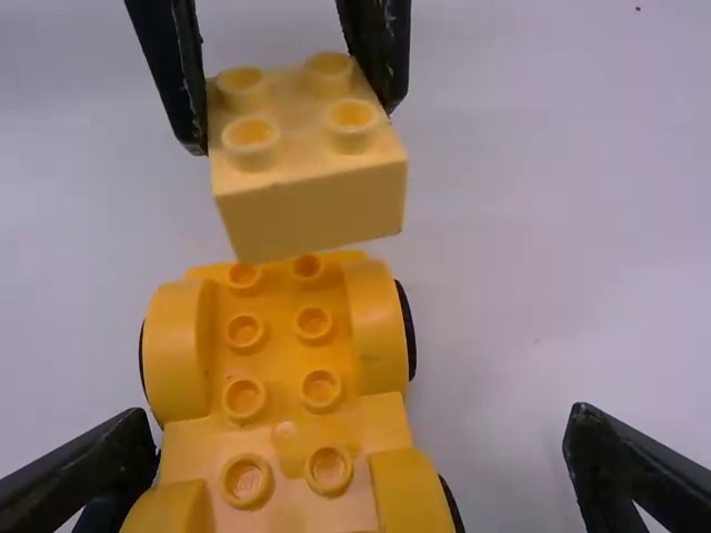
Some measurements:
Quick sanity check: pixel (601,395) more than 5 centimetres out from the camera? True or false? true
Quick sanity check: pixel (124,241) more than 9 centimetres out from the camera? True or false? true
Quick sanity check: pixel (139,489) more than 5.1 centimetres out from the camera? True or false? true
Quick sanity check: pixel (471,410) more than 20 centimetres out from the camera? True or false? false
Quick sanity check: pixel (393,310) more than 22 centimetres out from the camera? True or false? false
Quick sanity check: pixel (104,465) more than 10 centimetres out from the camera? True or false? false
